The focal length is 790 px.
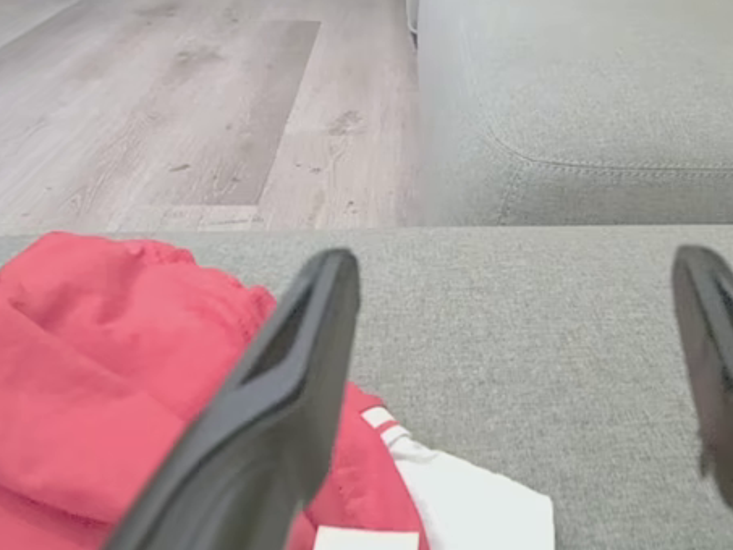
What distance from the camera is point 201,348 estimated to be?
259 millimetres

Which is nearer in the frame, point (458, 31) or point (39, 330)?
point (39, 330)

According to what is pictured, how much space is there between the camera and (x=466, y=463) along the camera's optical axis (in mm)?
237

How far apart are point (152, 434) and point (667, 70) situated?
0.60 meters

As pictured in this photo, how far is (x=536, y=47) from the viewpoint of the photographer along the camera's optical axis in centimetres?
76.7

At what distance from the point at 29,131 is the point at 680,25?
1.17m

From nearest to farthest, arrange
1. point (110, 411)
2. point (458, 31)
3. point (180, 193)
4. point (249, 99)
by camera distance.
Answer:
point (110, 411)
point (458, 31)
point (180, 193)
point (249, 99)

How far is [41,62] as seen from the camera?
188.0 centimetres

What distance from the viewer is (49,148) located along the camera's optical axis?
1.46 meters

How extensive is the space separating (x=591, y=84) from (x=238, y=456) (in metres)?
0.65

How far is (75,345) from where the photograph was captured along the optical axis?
0.840 feet

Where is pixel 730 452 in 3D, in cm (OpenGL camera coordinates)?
(4.0, -2.0, -8.2)

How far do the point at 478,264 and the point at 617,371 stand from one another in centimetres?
9.9

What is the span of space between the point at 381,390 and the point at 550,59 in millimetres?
541

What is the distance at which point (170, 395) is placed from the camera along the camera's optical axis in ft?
0.80

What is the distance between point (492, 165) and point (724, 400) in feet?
1.81

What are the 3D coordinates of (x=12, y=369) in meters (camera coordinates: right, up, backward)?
(-0.093, -0.025, -0.232)

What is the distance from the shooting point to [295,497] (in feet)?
0.27

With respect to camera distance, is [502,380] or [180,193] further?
[180,193]

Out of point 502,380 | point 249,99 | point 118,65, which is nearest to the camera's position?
point 502,380

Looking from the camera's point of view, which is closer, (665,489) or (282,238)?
(665,489)

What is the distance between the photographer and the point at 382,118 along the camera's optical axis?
1.58 m

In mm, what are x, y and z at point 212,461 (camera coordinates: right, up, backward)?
(-13, -17, -76)
